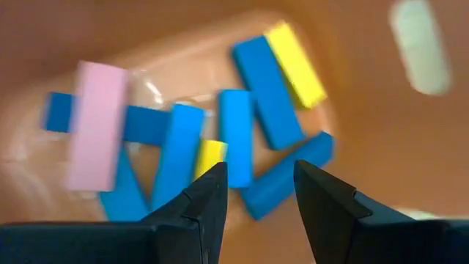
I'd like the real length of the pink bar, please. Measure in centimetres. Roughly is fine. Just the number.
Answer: 7
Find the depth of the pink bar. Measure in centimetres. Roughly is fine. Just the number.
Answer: 14
